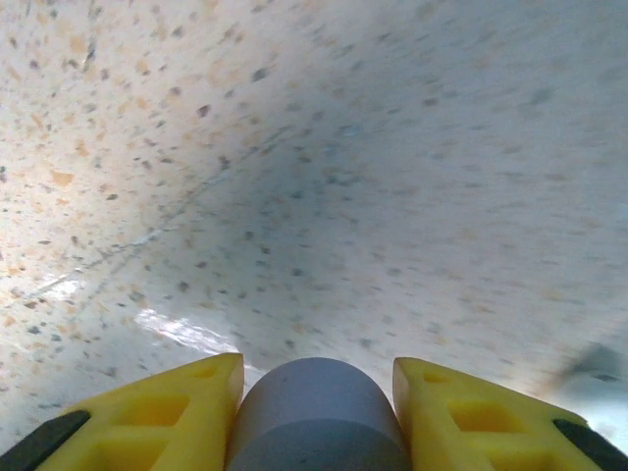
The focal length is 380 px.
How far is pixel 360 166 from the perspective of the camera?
12.2 centimetres

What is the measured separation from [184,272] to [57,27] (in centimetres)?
7.2

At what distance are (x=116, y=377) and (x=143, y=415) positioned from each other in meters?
0.068

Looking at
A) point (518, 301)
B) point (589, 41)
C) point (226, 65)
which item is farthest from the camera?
point (518, 301)

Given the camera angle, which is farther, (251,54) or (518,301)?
(518,301)

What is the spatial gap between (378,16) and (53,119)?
3.74 inches

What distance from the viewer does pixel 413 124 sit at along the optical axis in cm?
12.2

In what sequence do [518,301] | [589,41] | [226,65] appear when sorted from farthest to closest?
1. [518,301]
2. [589,41]
3. [226,65]

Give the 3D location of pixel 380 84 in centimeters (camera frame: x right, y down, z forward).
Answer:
(2.0, -4.6, 11.7)

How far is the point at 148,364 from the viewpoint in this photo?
0.406 ft

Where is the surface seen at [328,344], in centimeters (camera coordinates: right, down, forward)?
(0.5, 3.9, 13.6)

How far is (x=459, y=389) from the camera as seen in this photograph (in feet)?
0.226

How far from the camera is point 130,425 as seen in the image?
0.062 meters

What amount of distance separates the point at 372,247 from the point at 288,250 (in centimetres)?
2.9

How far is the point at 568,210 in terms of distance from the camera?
144 mm

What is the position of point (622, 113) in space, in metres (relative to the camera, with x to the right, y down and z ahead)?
(0.113, -0.044, 0.138)

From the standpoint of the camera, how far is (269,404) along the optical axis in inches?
2.73

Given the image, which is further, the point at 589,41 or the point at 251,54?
the point at 589,41

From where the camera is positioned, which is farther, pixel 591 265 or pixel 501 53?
pixel 591 265

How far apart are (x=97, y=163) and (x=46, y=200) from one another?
18 millimetres

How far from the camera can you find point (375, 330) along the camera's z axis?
0.139 metres

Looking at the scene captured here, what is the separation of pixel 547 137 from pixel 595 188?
32mm

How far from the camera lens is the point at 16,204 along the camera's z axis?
0.104 m
